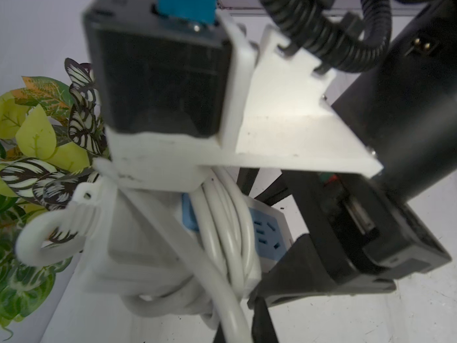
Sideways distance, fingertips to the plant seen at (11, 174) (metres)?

left: 0.210 metres

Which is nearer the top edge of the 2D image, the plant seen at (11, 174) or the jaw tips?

the plant seen at (11, 174)

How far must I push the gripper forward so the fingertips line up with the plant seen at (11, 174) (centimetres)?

roughly 11.6 centimetres

